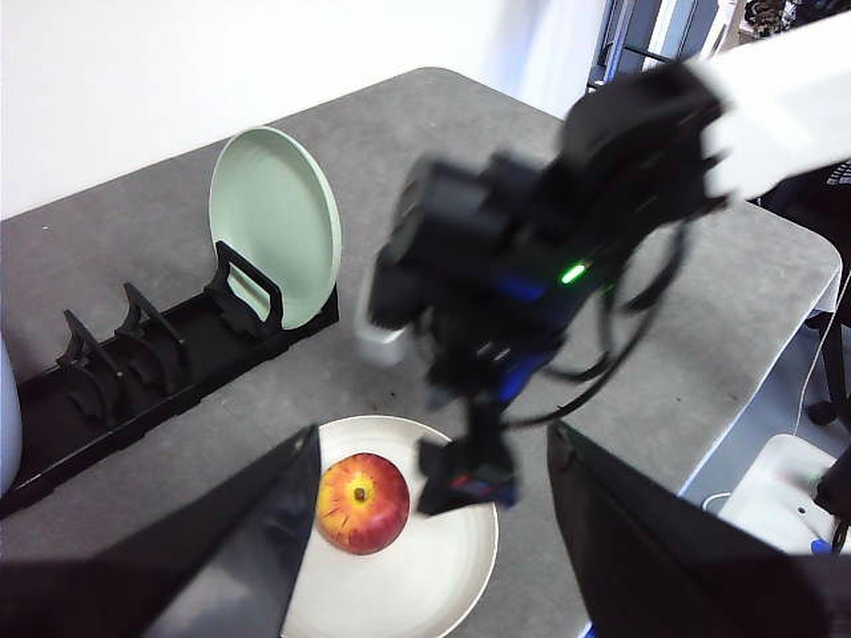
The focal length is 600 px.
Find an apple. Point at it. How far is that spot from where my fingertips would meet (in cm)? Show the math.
Where the fingertips would meet: at (434, 441), depth ~ 13.3 cm
Apple: at (362, 501), depth ~ 47.6 cm
Ahead = object depth - fingertip depth = 47.6 - 13.3 = 34.3 cm
Right of the fingertips ~ -5.7 cm
Down from the fingertips ~ 11.7 cm
Total distance = sqrt(ahead**2 + right**2 + down**2) = sqrt(34.3**2 + (-5.7)**2 + 11.7**2) = 36.7 cm
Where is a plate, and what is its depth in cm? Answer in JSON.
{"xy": [273, 209], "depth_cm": 62.6}
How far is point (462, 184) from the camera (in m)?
0.27
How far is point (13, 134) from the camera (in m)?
0.71
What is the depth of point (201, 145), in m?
0.90
